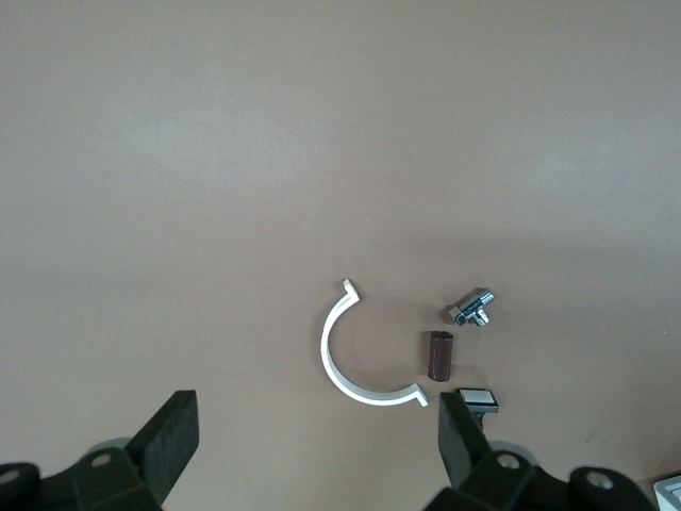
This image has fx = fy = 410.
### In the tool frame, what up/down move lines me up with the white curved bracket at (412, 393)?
5.9 in down

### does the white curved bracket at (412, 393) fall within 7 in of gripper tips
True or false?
false

